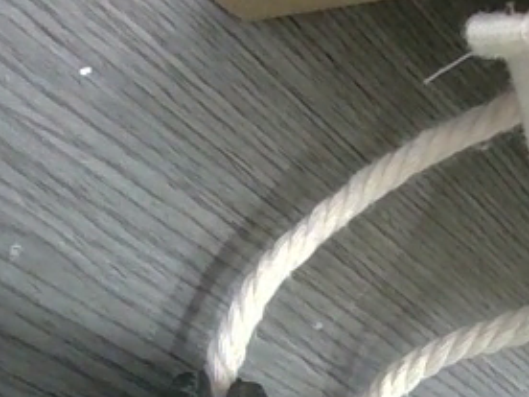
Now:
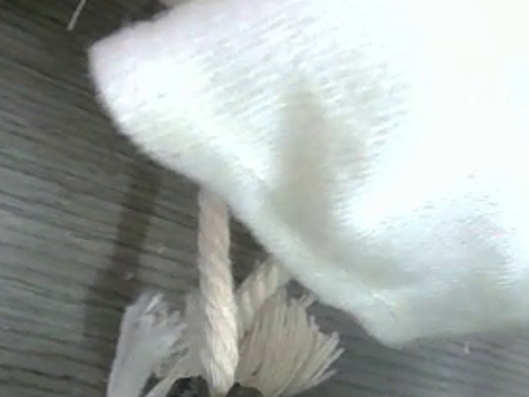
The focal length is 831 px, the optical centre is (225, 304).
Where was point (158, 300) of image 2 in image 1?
hidden
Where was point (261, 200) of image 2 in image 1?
out of view
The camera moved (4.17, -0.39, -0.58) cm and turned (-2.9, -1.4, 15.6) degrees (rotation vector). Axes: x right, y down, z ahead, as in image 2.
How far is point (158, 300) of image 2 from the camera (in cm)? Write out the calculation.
Match in image 1: hidden, so can't triangulate
Depth by eye ≈ 17.5 cm
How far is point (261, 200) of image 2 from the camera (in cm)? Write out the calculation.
Match in image 1: out of view, so can't triangulate
Depth by eye ≈ 8.7 cm
